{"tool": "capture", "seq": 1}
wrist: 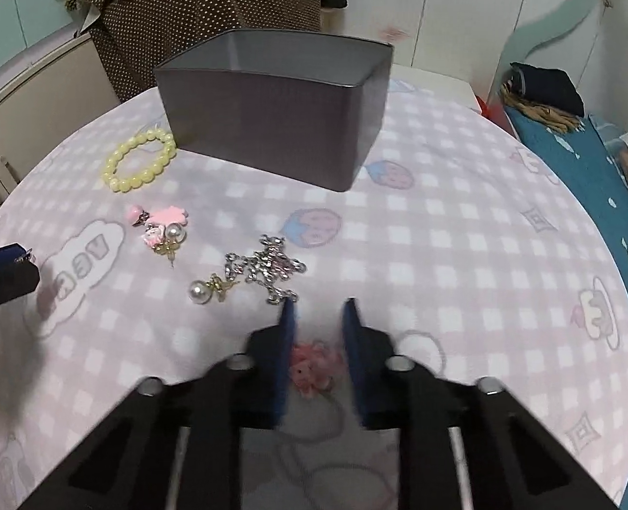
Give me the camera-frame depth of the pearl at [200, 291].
13.1 centimeters
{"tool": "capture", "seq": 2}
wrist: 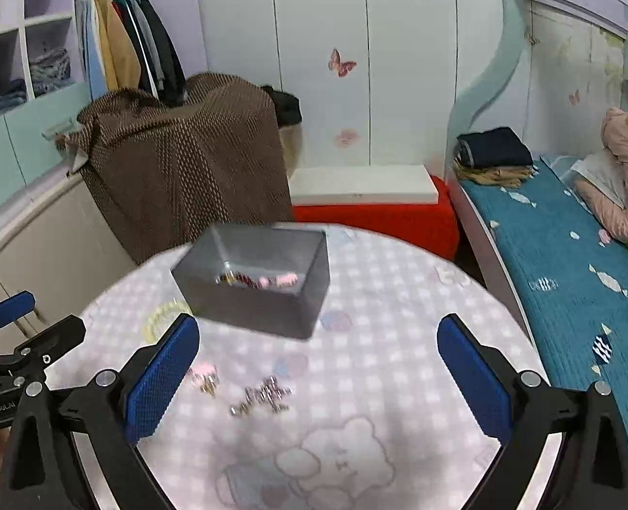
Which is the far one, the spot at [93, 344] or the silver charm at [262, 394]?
the spot at [93, 344]
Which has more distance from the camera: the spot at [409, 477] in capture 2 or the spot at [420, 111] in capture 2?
the spot at [420, 111] in capture 2
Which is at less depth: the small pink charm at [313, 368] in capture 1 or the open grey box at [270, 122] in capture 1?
the small pink charm
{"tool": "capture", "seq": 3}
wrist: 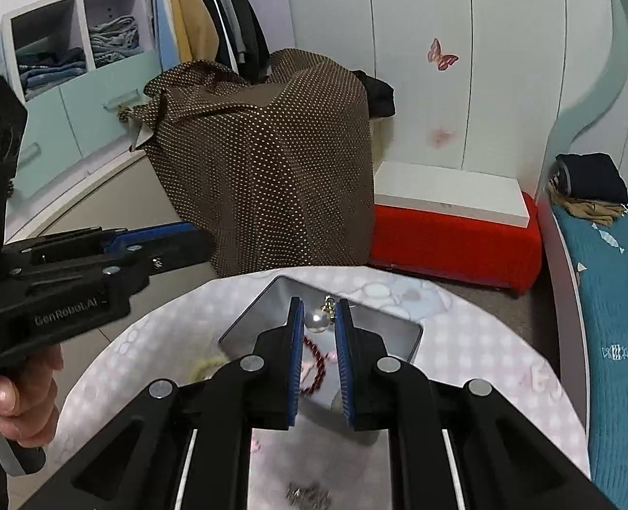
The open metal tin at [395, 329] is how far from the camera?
23.9 centimeters
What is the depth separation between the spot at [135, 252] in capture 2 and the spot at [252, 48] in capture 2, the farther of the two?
15.8 centimeters
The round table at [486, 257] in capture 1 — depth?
14.8 centimeters
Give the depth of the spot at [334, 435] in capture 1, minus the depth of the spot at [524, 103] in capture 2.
-90.9 centimeters
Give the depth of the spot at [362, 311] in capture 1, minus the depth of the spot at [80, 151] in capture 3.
-48.0 centimeters
